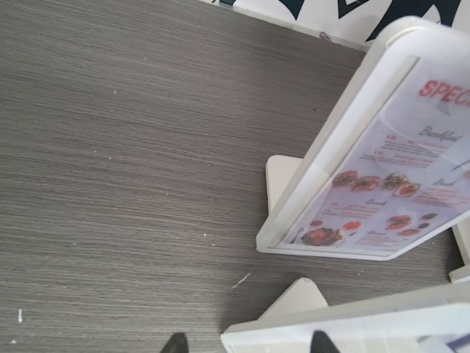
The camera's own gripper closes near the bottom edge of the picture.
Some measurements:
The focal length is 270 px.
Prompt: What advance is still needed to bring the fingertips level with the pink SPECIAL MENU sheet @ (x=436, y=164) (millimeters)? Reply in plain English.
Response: Projected onto the approach axis, the distance from the fingertips to the pink SPECIAL MENU sheet @ (x=436, y=164) comes to 104 millimeters.

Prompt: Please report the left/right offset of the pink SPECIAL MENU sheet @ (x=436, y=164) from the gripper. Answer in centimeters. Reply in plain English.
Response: The lateral offset of the pink SPECIAL MENU sheet @ (x=436, y=164) from the gripper fingertips is 12.6 centimeters right.

